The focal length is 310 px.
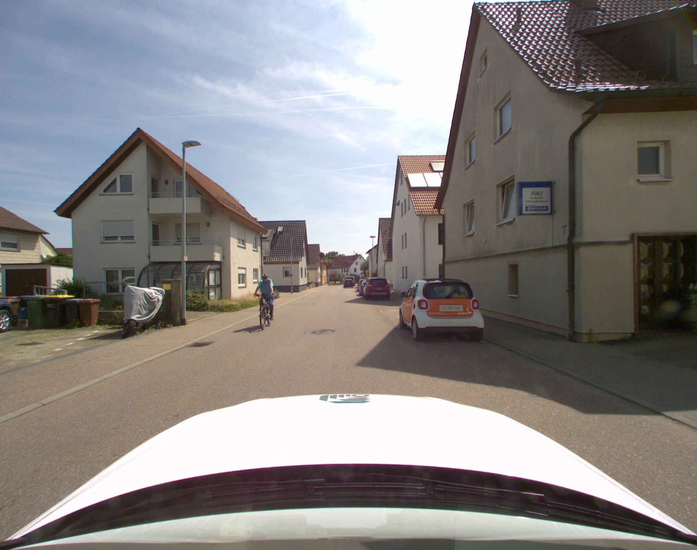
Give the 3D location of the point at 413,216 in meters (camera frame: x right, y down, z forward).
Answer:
(4.78, -4.29, 23.08)

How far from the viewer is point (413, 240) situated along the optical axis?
23001 millimetres

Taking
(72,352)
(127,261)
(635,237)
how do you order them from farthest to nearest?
(127,261)
(635,237)
(72,352)

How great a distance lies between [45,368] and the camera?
17.1 ft

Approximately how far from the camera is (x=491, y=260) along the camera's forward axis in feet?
34.9

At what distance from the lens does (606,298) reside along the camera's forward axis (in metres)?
6.72

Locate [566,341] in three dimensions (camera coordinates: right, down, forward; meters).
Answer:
(4.78, 1.44, 6.87)

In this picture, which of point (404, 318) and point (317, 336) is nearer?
point (317, 336)

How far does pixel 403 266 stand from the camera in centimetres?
2664

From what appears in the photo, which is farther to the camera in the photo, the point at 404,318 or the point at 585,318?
the point at 404,318

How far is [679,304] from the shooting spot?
23.2 feet

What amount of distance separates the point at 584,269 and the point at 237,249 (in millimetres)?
18114

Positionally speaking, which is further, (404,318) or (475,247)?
(475,247)

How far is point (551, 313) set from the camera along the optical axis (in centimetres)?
763

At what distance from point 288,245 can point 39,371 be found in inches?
1380

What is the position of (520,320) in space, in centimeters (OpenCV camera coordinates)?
(502, 133, 909)

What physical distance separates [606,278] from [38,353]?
40.2ft

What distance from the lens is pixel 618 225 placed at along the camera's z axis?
22.1 feet

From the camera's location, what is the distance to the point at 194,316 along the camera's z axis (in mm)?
13182

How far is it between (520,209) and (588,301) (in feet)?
8.18

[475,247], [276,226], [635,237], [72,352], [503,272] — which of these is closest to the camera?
[72,352]

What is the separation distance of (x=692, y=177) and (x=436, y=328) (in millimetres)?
6191

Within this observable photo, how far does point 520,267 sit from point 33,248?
35.7m
